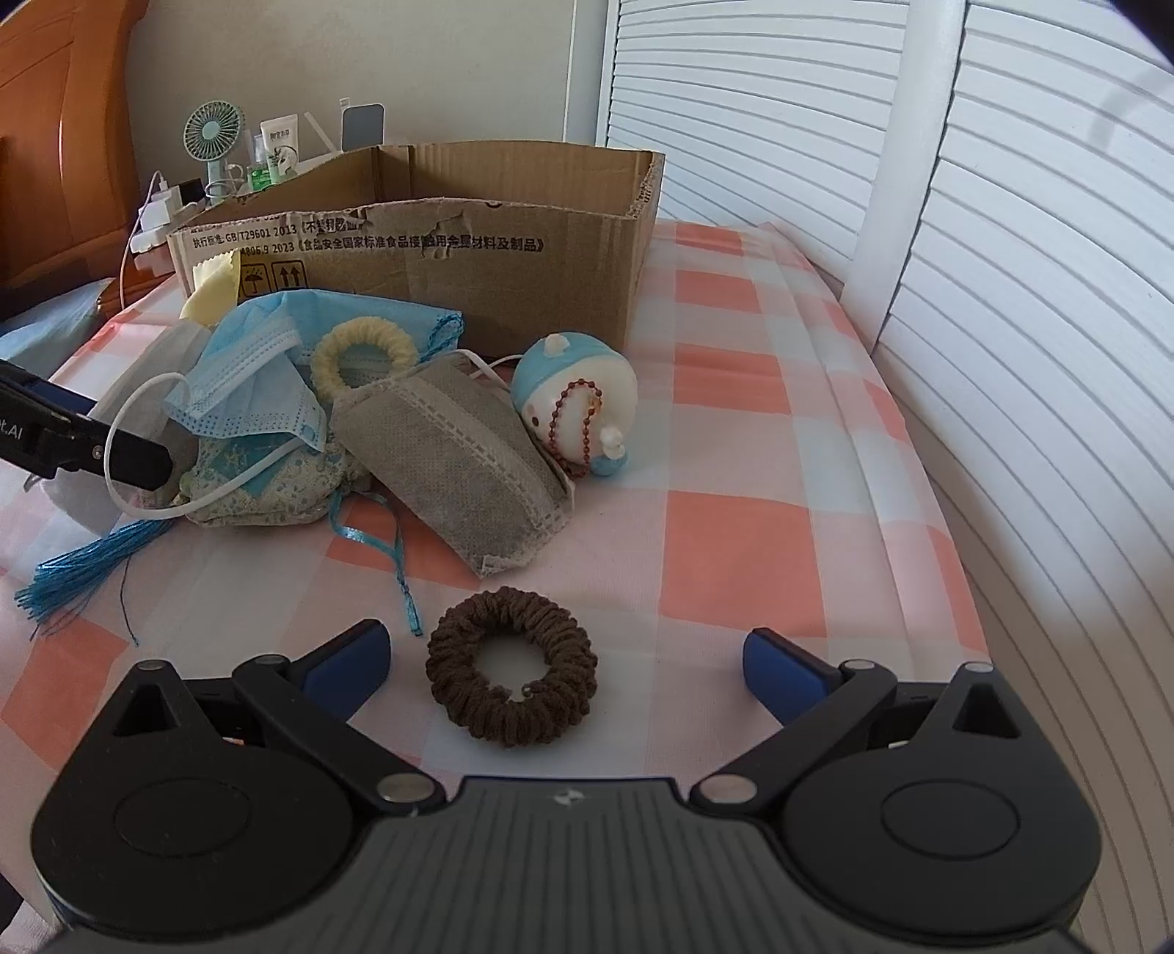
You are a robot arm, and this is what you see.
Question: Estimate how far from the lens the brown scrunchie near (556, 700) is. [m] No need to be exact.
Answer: 0.13

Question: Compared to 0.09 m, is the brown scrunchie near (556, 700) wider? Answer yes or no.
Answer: No.

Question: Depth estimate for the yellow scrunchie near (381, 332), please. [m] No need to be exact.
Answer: 0.20

